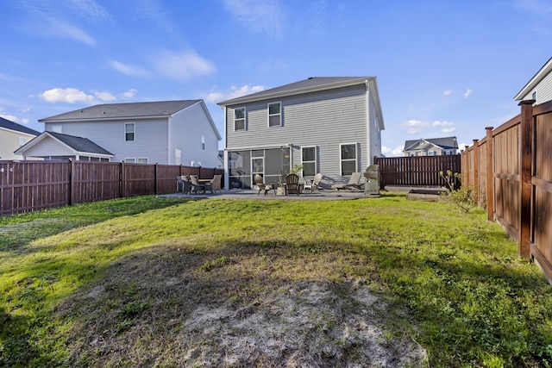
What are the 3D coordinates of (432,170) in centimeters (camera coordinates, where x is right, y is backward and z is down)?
(799, -1294, -70)

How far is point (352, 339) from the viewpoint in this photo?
68.1 inches

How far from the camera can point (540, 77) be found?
12.9m

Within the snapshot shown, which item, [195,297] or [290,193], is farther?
[290,193]

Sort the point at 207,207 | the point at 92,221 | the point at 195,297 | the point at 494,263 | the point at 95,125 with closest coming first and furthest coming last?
the point at 195,297 → the point at 494,263 → the point at 92,221 → the point at 207,207 → the point at 95,125

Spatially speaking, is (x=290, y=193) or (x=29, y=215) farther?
(x=290, y=193)

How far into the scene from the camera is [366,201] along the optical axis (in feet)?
27.9

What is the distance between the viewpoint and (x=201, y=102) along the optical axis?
23.2 metres

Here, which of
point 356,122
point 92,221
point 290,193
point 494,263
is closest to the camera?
point 494,263

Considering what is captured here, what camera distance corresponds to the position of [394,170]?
43.8 ft

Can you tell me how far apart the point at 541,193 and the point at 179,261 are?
405cm

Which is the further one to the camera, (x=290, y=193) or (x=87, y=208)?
(x=290, y=193)

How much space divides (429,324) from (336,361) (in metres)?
0.81

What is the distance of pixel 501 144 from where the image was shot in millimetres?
4293

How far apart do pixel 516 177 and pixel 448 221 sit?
80.2 inches

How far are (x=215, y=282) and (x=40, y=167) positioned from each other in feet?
31.1

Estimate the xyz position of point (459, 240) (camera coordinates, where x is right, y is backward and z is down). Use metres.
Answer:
(2.79, -3.85, 0.85)

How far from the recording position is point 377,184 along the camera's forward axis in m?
10.4

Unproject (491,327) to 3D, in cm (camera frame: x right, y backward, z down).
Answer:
(153, -180, 102)

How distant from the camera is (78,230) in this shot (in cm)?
531

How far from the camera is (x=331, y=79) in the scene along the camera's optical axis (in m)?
14.4

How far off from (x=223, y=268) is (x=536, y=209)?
3.50 m

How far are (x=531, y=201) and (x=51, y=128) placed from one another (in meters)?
28.5
